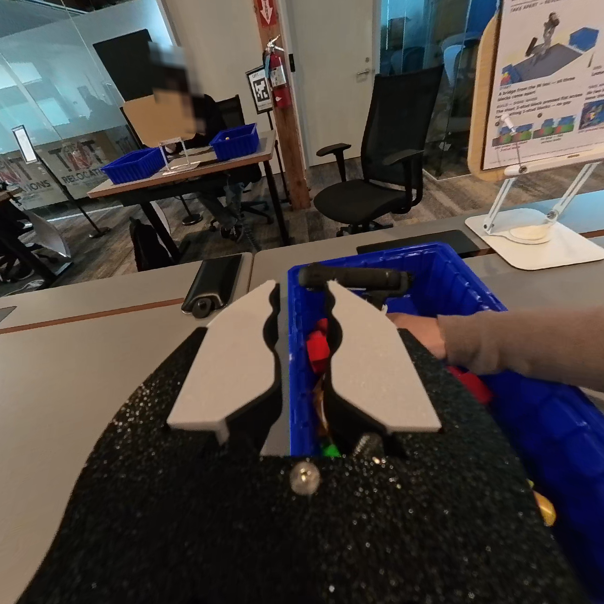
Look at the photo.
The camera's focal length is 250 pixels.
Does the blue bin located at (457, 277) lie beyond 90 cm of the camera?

no

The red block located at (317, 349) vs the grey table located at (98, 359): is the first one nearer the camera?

yes

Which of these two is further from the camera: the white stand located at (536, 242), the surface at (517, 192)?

The surface at (517, 192) is more distant.

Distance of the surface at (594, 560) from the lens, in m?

Looks like 0.218 m.

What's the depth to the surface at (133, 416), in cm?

Around 6.4 cm.

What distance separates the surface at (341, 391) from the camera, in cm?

Roughly 7.2 cm from the viewpoint.

